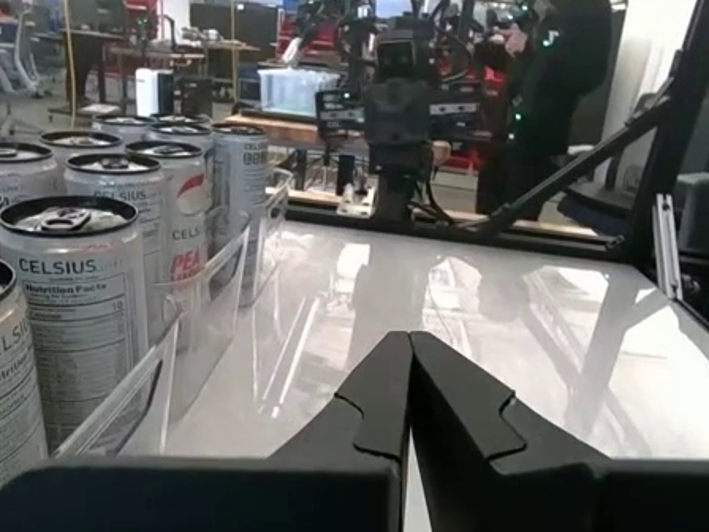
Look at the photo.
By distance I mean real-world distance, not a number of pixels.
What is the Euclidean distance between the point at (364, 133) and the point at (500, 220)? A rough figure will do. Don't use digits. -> Twenty-seven centimetres
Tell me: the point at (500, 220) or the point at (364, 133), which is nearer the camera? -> The point at (364, 133)
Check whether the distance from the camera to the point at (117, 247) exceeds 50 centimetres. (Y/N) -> N
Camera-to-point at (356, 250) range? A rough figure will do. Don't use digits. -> Sixty-six centimetres
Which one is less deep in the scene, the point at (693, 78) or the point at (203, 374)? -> The point at (203, 374)
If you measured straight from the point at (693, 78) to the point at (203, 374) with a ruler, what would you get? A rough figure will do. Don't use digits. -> Sixty-eight centimetres
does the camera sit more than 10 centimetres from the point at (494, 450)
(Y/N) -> N
